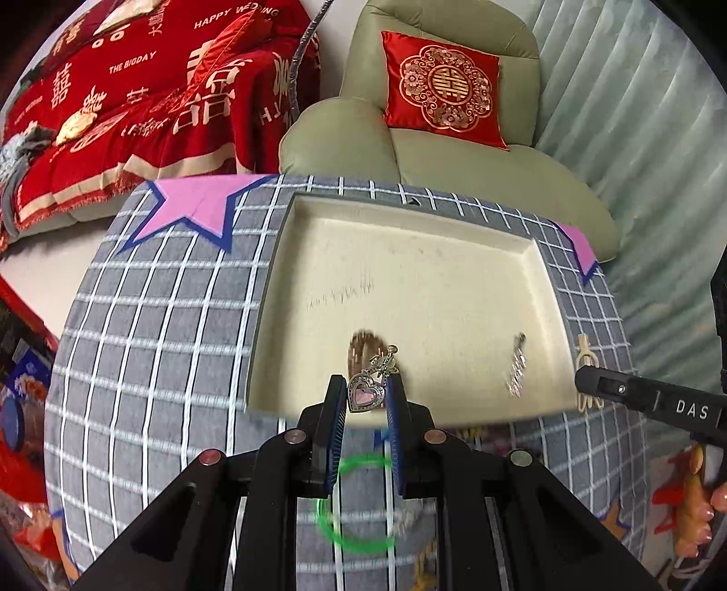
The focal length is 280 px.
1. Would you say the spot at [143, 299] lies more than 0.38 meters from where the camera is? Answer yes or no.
no
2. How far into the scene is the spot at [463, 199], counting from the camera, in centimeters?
35.6
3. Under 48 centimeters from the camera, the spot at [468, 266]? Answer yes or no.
yes
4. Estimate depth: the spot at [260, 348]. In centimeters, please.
19.0
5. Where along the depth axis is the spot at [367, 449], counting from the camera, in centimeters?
19.1
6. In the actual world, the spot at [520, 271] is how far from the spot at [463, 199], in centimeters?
12.9
